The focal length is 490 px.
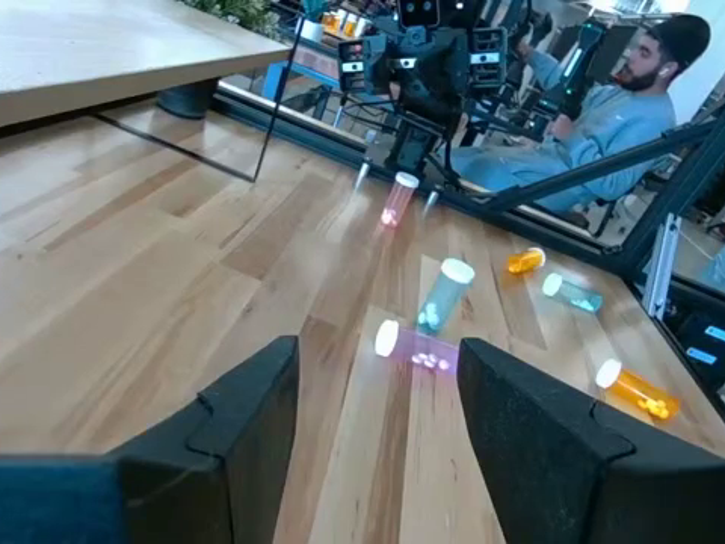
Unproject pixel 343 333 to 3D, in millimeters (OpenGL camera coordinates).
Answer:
(-15, -46, -370)

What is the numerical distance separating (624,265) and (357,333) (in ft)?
1.744

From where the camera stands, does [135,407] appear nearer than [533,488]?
No

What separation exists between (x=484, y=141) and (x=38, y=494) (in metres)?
0.735

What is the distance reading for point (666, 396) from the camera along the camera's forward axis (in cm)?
45.3

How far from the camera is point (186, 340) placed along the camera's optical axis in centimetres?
30.3

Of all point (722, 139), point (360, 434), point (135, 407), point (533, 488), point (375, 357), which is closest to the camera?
point (533, 488)

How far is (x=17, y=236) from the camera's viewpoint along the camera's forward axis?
32.3cm

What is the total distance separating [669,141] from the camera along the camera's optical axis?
653 millimetres

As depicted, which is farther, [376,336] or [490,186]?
[490,186]

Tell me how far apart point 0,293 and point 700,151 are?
77.1 cm

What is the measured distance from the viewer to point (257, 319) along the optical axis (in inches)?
13.64

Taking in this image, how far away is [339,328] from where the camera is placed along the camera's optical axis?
1.225 feet

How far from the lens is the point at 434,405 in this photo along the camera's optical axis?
1.116 ft

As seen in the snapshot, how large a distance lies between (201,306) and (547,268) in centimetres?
48.2

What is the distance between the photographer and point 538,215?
2.513 ft

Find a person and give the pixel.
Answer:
[612, 112]

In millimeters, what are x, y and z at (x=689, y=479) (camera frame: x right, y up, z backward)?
(33, -21, -49)
